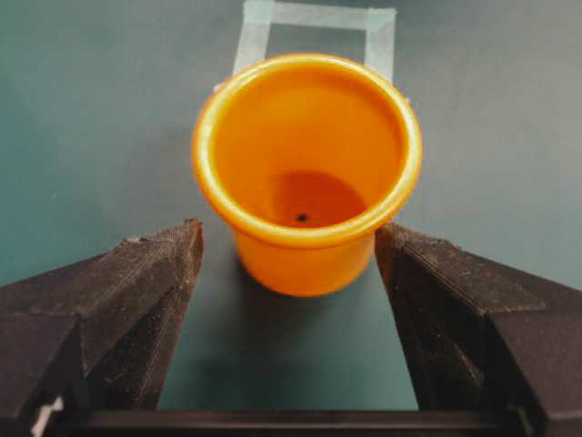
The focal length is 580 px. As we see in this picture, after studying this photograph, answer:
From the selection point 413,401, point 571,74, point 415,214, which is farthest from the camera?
point 571,74

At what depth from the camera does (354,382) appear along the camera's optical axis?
173mm

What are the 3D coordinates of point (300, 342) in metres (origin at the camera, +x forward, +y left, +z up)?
(0.179, -0.006, -0.040)

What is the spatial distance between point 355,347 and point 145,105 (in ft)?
0.399

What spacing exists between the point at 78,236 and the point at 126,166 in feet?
0.103

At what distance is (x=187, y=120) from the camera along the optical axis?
0.724ft

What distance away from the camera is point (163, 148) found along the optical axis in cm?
21.4

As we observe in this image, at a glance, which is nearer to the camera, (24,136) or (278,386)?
(278,386)

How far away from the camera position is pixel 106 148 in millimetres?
215

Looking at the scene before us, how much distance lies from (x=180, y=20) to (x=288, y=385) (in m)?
0.160

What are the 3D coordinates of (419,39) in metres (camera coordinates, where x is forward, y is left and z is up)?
(0.241, -0.058, 0.073)

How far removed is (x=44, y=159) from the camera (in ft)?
0.697

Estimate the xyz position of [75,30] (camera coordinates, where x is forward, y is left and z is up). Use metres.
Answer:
(0.245, 0.087, 0.078)

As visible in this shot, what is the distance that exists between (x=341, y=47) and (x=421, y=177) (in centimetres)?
6.8

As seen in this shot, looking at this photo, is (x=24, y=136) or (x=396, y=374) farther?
(x=24, y=136)

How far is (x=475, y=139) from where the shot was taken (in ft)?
0.708

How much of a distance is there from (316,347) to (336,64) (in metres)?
0.087

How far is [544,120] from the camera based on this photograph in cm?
22.0

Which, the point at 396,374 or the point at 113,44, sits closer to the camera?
the point at 396,374

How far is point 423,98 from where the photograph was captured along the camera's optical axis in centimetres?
22.5

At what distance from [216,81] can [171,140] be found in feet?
0.108

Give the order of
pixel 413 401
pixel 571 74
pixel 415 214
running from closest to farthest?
pixel 413 401, pixel 415 214, pixel 571 74

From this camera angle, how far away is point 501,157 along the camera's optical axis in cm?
21.2
